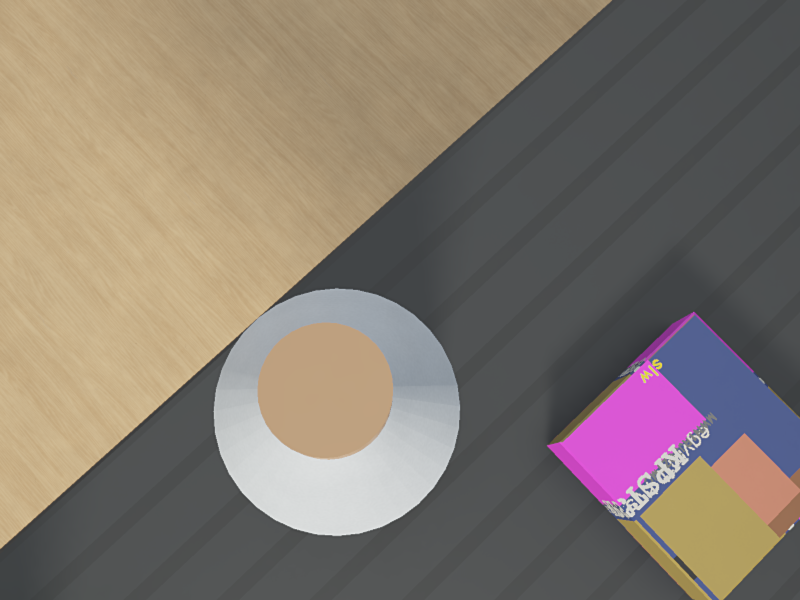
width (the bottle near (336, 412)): 67 mm
